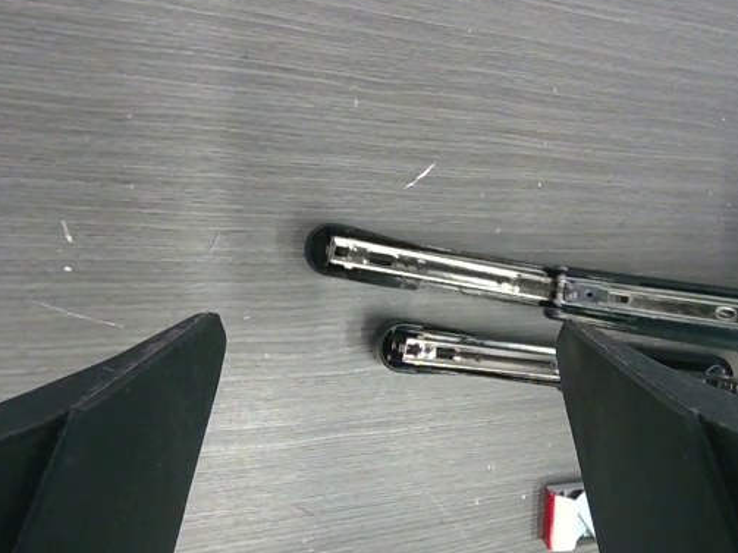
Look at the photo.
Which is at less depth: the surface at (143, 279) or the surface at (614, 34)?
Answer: Out of the surface at (143, 279) and the surface at (614, 34), closest to the camera is the surface at (143, 279).
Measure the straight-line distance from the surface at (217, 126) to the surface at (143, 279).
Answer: The actual distance between the surface at (217, 126) and the surface at (143, 279) is close to 8.6 cm.
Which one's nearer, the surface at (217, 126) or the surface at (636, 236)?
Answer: When the surface at (217, 126) and the surface at (636, 236) are compared by distance to the camera, the closer is the surface at (217, 126).
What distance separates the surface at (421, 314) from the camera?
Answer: The camera is separated from the surface at (421, 314) by 33.9 cm.
